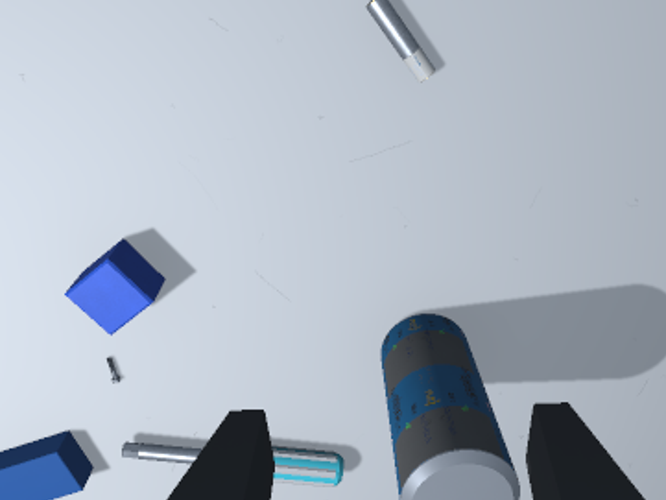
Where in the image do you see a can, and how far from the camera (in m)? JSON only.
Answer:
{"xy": [445, 434], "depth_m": 0.290}

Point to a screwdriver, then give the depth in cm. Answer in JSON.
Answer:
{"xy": [288, 462], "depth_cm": 41.9}

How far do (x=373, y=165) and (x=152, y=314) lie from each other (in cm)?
15.3

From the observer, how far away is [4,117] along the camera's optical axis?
35.9 cm

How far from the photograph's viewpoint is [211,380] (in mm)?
417

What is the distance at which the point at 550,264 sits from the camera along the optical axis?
388 mm

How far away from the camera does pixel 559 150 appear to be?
0.36m

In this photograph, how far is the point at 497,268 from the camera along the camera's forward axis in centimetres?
38.9

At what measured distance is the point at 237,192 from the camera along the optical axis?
14.68 inches

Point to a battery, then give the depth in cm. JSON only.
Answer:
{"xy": [401, 37], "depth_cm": 33.3}

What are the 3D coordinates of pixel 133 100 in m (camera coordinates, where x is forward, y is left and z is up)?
(0.355, 0.098, 0.074)

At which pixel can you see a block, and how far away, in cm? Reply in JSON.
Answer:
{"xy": [26, 475], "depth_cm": 41.5}

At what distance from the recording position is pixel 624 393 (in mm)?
422

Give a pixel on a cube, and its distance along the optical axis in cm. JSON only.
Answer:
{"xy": [117, 286], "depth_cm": 35.8}

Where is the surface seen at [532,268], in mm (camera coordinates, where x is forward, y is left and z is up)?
(389, -117, -11)

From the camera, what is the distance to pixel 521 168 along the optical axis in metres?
0.37
